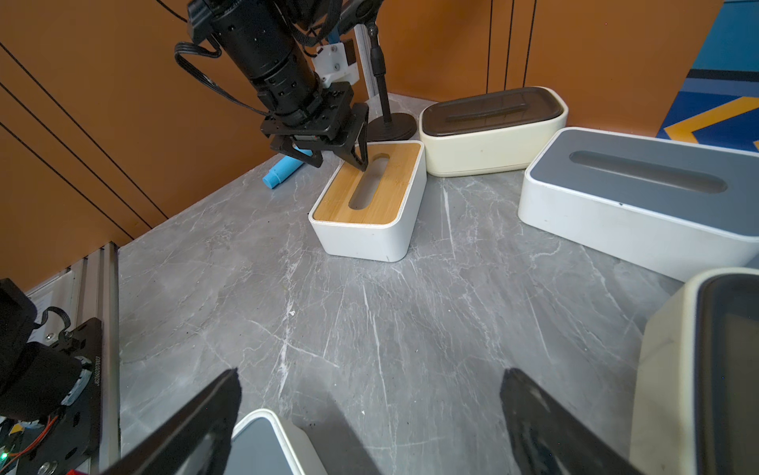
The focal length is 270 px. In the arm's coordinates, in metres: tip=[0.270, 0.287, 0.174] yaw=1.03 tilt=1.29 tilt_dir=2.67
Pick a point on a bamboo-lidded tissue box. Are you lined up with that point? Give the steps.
Bamboo-lidded tissue box: pixel (370, 193)
Going straight down, the gripper lands at: (420, 467)
Gap right in the picture: about -0.031 m
Gap up in the picture: about 0.272 m
Picture right, in the arm's axes = (cos(yaw), sin(yaw)) = (cos(1.03), sin(1.03)) = (0.515, 0.857)
Picture up, in the arm's axes = (-sin(yaw), cos(yaw)) = (-0.857, 0.515)
Move = gap right * picture right + gap up * picture up = -0.031 * (0.515, 0.857) + 0.272 * (-0.857, 0.515) = (-0.249, 0.114) m
Target = tip + move = (0.270, 0.287) + (-0.249, 0.114) = (0.021, 0.401) m
Distance to move = sqrt((-0.249)^2 + 0.114^2) = 0.274 m
Lined up (within 0.02 m)? 0.274 >= 0.02, so no
